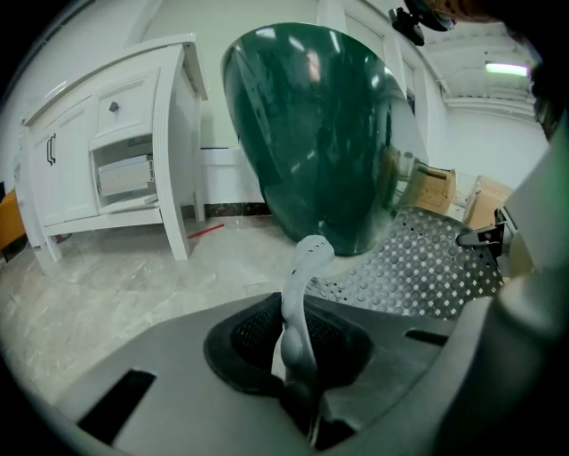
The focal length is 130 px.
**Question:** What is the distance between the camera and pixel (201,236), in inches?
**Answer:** 23.9 inches

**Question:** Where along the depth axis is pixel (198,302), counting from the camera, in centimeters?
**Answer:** 28.7 centimeters

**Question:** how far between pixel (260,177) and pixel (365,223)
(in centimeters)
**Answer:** 40.8 centimeters

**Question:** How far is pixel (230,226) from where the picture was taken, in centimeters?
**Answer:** 73.7 centimeters

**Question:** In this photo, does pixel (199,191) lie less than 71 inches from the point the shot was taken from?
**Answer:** Yes

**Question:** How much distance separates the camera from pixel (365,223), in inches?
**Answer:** 16.8 inches

